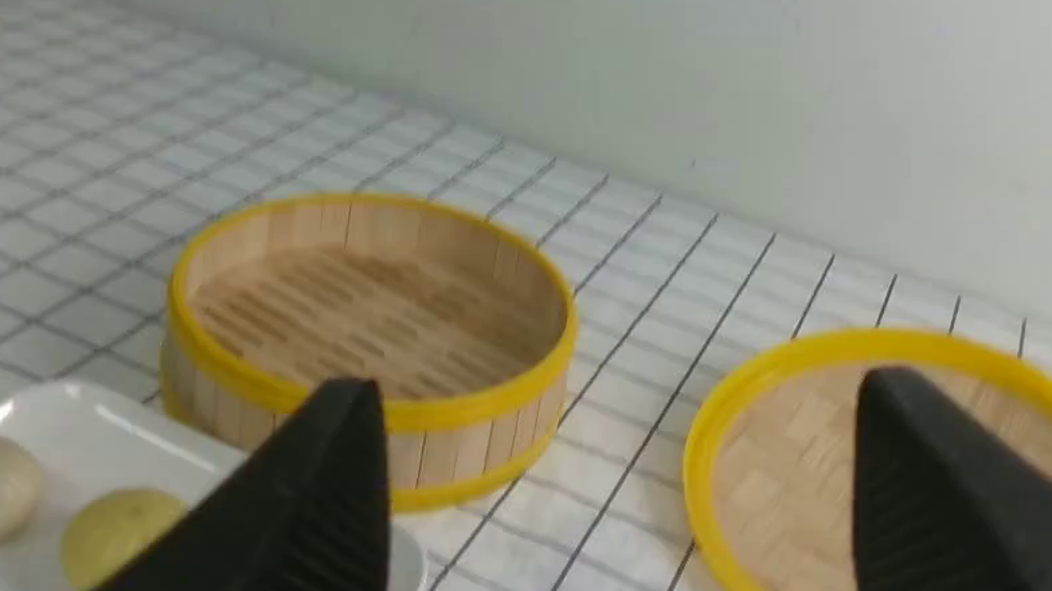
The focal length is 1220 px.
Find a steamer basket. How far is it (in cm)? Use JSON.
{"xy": [375, 286], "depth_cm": 75.2}
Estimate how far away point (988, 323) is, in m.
0.894
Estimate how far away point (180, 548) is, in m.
0.085
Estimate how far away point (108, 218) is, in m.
0.826
